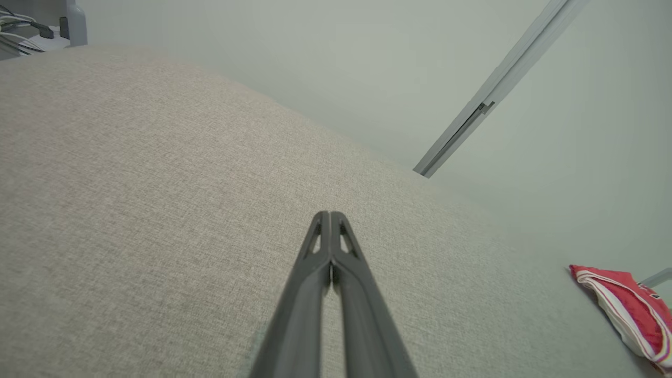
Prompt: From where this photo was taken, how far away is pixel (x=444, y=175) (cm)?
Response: 75.2cm

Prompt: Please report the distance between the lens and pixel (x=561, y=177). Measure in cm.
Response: 69.8cm

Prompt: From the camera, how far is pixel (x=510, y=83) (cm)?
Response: 59.0cm

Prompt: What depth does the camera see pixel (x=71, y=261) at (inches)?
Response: 5.2in

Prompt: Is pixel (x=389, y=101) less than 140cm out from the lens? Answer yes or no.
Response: yes

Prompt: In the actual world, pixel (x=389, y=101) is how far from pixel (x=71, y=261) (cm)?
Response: 62.4cm

